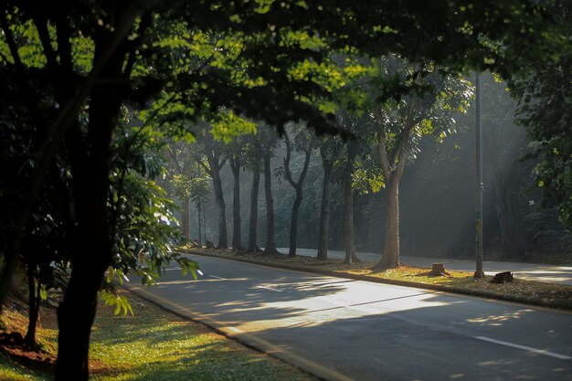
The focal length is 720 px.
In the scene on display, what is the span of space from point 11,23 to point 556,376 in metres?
7.02

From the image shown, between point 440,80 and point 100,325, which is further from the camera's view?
point 440,80

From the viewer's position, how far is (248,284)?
2130cm

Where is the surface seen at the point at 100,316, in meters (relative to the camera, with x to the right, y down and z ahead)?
(-3.62, 2.46, 14.11)

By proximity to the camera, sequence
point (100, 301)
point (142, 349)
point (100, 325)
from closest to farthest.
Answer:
point (142, 349), point (100, 325), point (100, 301)

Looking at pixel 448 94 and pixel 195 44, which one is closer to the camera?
pixel 195 44

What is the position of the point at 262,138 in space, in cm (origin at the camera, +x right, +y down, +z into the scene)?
(-114, -255, 3528)

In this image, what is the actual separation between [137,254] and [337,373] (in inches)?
118

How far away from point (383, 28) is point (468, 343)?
6485 mm

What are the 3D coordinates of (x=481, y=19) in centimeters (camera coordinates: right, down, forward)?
(139, -121, 511)

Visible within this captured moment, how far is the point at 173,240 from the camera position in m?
10.4

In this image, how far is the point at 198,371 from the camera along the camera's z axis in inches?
337

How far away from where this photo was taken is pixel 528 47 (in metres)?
5.24

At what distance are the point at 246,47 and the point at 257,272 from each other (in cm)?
2078

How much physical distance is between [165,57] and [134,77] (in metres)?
0.71

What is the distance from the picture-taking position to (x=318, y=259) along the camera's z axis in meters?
31.9

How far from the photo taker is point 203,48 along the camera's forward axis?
6.91 metres

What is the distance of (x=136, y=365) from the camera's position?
905 centimetres

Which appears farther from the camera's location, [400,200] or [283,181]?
[283,181]

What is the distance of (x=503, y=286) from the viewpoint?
18.3m

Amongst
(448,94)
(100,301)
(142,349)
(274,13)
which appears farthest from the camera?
(448,94)

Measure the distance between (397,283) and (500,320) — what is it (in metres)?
8.07

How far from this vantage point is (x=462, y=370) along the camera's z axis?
8820 millimetres
